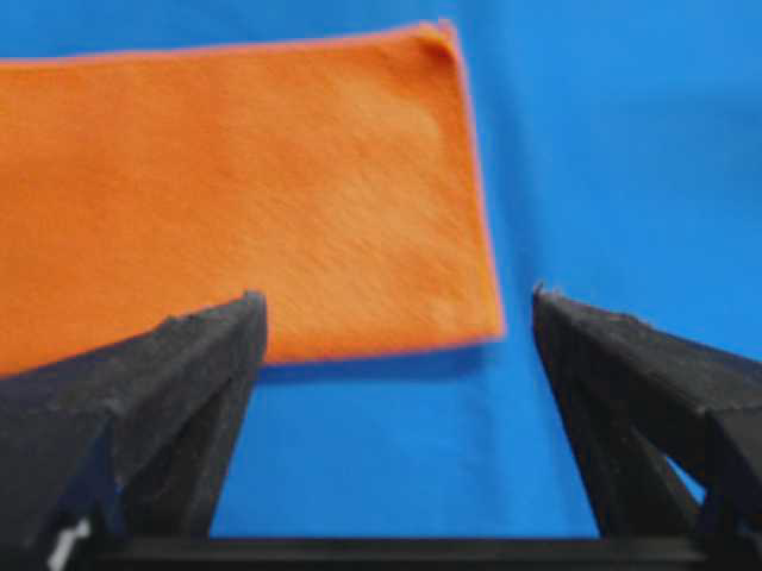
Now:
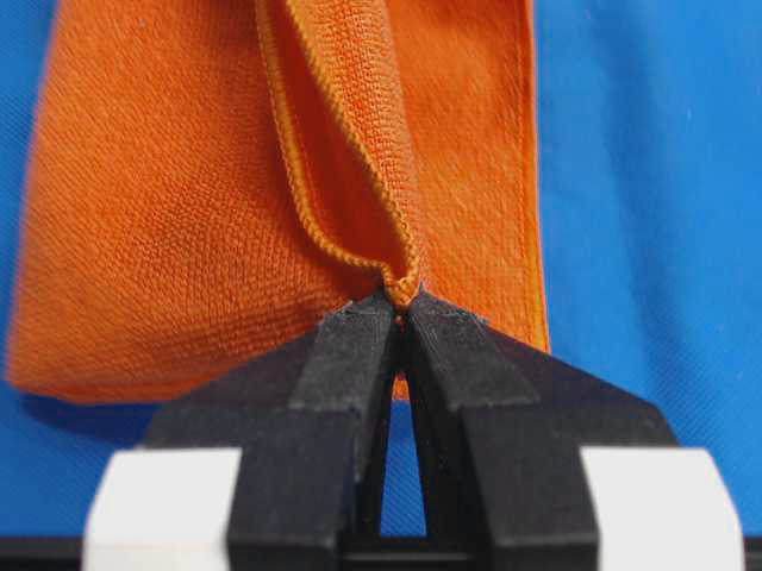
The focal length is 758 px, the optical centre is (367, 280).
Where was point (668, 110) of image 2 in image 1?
[527, 150]
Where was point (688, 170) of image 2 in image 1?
[542, 191]
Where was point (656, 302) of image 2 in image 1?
[521, 284]
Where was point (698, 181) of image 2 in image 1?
[549, 198]
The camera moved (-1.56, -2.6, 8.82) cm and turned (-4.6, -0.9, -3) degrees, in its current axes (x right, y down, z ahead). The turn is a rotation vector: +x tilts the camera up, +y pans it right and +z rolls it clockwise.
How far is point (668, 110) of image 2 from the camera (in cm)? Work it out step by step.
In image 1: (527, 150)
Lens distortion: small
Without the rotation = (527, 150) rotated by (4.6, 0.9, 3) degrees = (551, 95)
Disparity in x = 551 - 668 = -117 px
Pixels from centre = 551 - 367 = 184 px
Depth = (focal length · move right - pixels from centre · move ahead) / disparity = (758 · (-1.56) - 184 · 8.82) / (-117) = (-1182.48 - 1622.88) / (-117) = -2805.36 / (-117) = 24.0 cm
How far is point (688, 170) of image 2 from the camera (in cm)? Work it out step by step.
In image 1: (542, 191)
Lens distortion: small
Without the rotation = (542, 191) rotated by (4.6, 0.9, 3) degrees = (563, 138)
Disparity in x = 563 - 688 = -125 px
Pixels from centre = 563 - 367 = 196 px
Depth = (focal length · move right - pixels from centre · move ahead) / disparity = (758 · (-1.56) - 196 · 8.82) / (-125) = (-1182.48 - 1728.72) / (-125) = -2911.2 / (-125) = 23.3 cm
